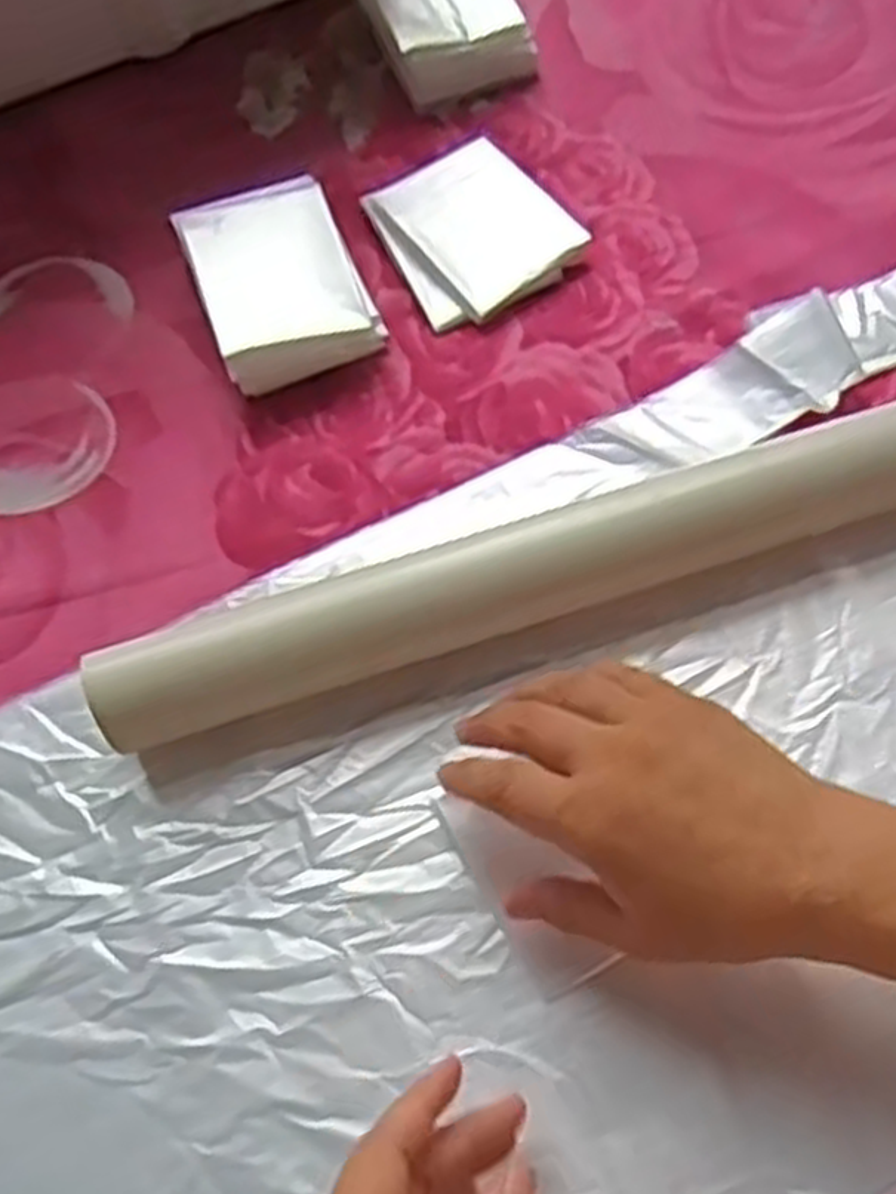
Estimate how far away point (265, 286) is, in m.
0.468
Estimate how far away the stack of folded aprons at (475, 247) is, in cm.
49.5
